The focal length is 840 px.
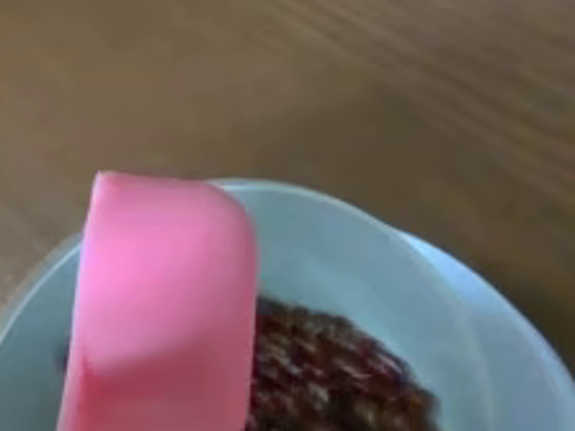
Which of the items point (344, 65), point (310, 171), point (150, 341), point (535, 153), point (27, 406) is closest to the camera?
point (150, 341)

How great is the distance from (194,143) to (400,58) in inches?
3.26

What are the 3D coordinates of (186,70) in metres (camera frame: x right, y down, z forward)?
(-0.043, -0.062, 0.357)

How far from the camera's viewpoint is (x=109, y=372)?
9.5cm

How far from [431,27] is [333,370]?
16.1cm

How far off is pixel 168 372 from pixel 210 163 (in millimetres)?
236

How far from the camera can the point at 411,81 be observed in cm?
32.2

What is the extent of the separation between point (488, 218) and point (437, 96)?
2.07 inches

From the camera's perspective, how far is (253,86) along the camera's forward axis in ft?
1.123

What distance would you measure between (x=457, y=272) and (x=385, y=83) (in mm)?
109

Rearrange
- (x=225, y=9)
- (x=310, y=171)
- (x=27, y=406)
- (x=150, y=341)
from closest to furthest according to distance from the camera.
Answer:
1. (x=150, y=341)
2. (x=27, y=406)
3. (x=310, y=171)
4. (x=225, y=9)

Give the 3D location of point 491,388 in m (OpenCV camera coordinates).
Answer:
(0.046, 0.040, 0.215)

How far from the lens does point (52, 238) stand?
0.332m

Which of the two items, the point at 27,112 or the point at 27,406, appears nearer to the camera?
the point at 27,406

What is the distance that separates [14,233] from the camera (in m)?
0.339

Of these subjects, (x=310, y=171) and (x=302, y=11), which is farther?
(x=302, y=11)

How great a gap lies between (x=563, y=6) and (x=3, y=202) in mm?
227

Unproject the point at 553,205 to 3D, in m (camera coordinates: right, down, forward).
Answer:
(0.078, -0.003, 0.283)

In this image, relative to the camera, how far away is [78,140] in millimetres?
355

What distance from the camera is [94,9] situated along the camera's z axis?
398 mm

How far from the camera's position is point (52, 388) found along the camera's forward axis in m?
0.216

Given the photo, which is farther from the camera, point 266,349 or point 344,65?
point 344,65

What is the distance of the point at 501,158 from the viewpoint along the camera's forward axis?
0.296 meters
